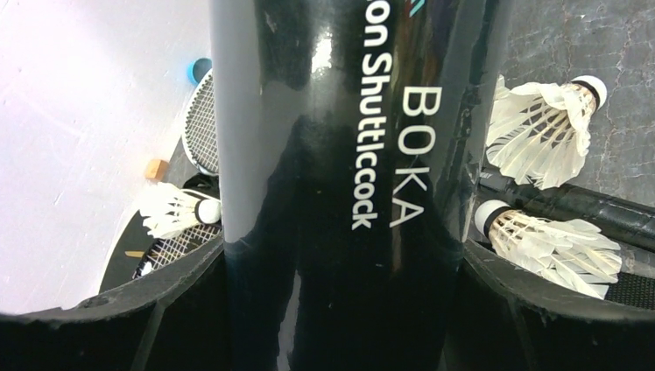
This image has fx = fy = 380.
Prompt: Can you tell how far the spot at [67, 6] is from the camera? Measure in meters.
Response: 0.492 m

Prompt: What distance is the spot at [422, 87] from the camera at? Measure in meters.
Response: 0.067 m

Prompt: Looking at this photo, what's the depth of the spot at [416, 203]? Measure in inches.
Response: 3.0 in

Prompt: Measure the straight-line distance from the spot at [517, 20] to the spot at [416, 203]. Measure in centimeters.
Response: 31.0 cm

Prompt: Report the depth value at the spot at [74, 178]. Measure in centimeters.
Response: 53.0 cm

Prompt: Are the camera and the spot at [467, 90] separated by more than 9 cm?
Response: no

